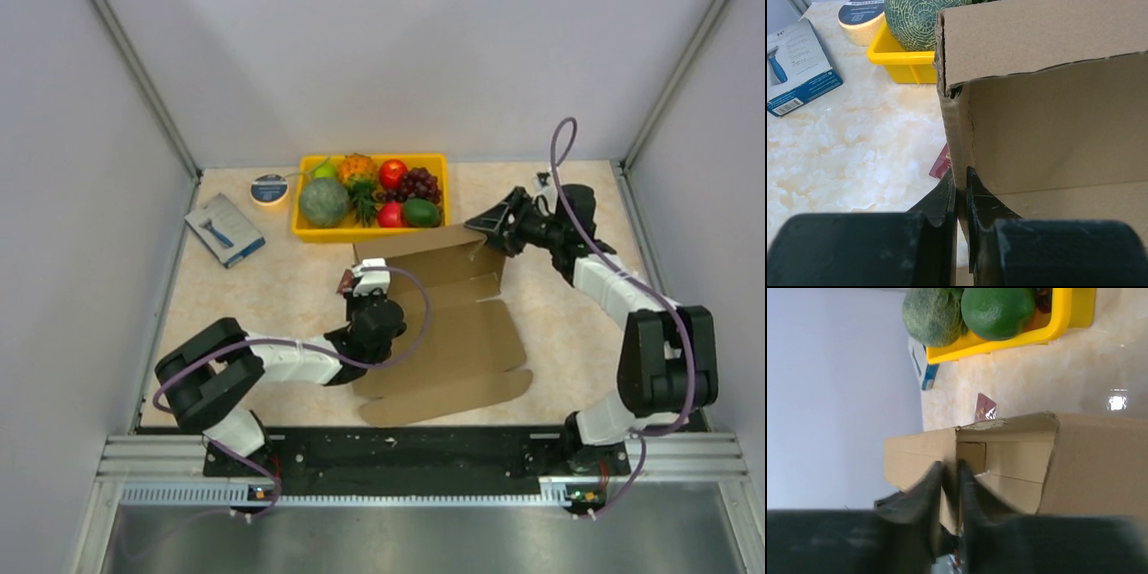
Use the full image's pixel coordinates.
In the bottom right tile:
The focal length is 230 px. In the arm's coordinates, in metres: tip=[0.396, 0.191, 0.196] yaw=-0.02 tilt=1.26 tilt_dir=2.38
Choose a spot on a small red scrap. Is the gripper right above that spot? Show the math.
Small red scrap: at (985, 407)
Where the gripper would land: (1122, 442)
Gap right in the image ~ -0.243 m
Gap up in the image ~ 0.018 m
Image right, in the arm's axes = (cos(yaw), sin(yaw)) = (cos(-0.02), sin(-0.02)) = (1.000, -0.020)
Image up, in the arm's axes = (-sin(yaw), cos(yaw)) = (0.020, 1.000)
Move = gap right * image right + gap up * image up = -0.243 * (1.000, -0.020) + 0.018 * (0.020, 1.000) = (-0.243, 0.023) m
Target = tip + move = (0.396, 0.191) + (-0.243, 0.023) = (0.153, 0.214) m
Distance to move = sqrt((-0.243)**2 + 0.023**2) = 0.244 m
Lined up (within 0.02 m)? 0.244 >= 0.02, so no
